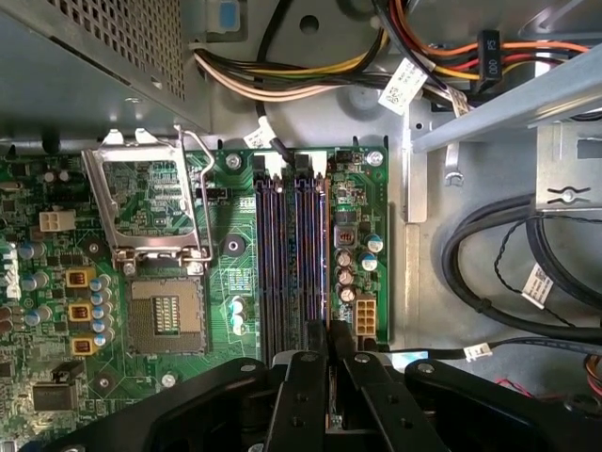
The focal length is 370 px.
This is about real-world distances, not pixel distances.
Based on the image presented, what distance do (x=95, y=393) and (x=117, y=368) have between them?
19 millimetres

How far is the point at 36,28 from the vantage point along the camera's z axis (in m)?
0.07

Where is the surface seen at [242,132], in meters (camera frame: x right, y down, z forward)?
(-0.032, -0.052, 0.198)

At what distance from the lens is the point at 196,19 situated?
0.18 meters

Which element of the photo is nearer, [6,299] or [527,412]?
[527,412]

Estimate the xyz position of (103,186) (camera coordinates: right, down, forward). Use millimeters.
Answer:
(-95, -21, 177)

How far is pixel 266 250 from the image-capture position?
190 mm

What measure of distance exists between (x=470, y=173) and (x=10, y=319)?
0.870 feet

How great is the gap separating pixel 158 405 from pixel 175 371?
126 mm

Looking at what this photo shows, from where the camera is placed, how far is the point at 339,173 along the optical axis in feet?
0.62

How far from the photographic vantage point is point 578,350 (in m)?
0.18

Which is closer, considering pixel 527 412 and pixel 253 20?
pixel 527 412

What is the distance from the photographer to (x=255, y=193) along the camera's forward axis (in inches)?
7.28

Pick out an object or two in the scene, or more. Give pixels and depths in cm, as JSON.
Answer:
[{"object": "pale connector", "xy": [364, 316], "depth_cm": 18.7}]

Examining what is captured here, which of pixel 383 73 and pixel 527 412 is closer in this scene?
pixel 527 412

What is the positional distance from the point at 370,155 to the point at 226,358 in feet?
0.44

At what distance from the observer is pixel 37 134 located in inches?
7.18

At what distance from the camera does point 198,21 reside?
0.18m
